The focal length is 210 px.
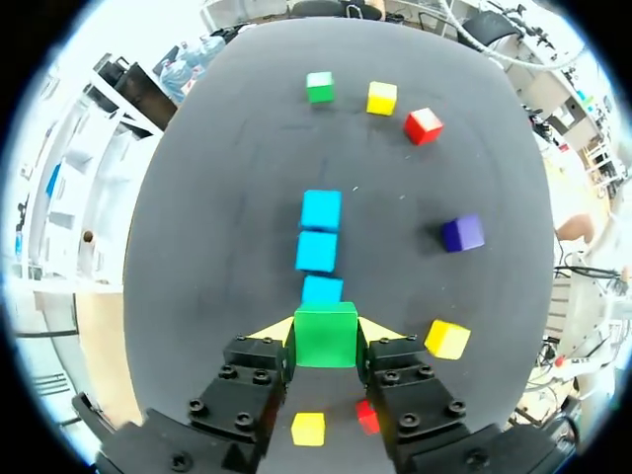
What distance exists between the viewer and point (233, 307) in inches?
7.79

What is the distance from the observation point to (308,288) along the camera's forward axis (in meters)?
0.167

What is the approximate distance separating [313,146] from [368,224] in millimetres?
108

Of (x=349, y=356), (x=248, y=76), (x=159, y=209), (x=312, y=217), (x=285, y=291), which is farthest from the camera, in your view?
(x=248, y=76)

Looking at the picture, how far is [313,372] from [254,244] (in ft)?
0.482

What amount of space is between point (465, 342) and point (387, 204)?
16.1 centimetres

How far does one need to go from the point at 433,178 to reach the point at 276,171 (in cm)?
17.5

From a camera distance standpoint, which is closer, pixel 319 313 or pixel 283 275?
pixel 319 313

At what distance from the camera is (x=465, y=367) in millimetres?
170

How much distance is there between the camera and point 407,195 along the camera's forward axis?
0.203 m

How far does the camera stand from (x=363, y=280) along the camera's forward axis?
0.194 meters

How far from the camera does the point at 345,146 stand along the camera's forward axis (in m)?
0.216

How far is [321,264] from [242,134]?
7.75 inches

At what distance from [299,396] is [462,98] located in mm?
472

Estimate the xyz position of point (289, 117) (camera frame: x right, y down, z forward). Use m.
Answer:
(-0.045, -0.158, 0.227)

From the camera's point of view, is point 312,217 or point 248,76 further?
point 248,76

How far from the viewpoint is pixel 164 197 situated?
0.224 meters

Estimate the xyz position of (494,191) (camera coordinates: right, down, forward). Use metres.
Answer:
(0.217, -0.065, 0.197)

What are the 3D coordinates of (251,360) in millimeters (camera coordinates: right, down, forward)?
(-27, 44, 64)

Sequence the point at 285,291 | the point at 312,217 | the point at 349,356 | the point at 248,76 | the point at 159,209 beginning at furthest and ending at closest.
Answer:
the point at 248,76 → the point at 159,209 → the point at 285,291 → the point at 312,217 → the point at 349,356

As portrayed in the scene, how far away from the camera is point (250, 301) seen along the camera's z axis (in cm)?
19.8

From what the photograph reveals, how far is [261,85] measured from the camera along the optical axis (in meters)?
0.243

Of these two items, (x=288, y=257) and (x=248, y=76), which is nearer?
(x=288, y=257)
